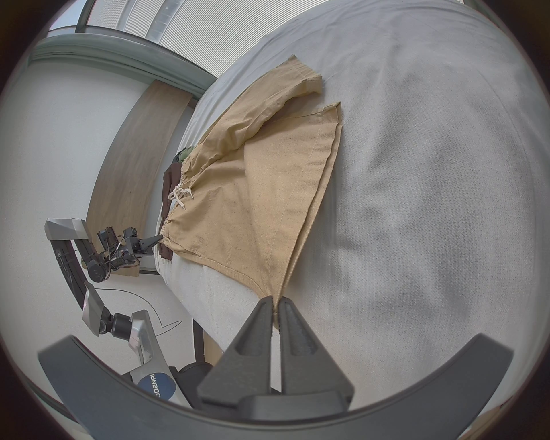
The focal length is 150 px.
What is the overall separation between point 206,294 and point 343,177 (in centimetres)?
31.8

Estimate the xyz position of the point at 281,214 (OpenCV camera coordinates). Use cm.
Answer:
(0.7, -0.5, 14.8)

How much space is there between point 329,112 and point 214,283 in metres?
0.33

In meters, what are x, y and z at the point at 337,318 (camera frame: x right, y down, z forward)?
(0.058, 0.089, 0.114)

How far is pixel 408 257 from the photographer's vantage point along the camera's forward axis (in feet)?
0.29

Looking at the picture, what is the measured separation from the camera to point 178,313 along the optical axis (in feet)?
2.99

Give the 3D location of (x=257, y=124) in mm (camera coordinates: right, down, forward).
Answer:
(-26, -144, 202)

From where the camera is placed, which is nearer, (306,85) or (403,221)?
(403,221)

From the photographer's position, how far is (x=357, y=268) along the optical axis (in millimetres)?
114

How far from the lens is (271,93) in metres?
0.21

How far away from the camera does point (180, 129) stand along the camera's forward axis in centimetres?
94.5

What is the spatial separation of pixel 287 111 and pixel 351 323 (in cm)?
27.2

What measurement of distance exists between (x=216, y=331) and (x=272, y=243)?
23.8cm

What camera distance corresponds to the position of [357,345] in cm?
9.6

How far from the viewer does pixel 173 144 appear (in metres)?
0.91

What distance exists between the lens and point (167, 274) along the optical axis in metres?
0.54

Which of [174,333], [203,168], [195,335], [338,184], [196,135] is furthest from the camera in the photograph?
[195,335]

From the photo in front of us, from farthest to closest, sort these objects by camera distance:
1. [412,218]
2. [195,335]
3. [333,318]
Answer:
[195,335]
[333,318]
[412,218]

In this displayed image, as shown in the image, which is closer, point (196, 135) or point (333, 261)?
point (333, 261)

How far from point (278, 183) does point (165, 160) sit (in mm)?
1123

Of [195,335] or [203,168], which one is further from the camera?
[195,335]

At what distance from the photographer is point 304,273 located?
146 mm

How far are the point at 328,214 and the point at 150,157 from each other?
118.6 cm
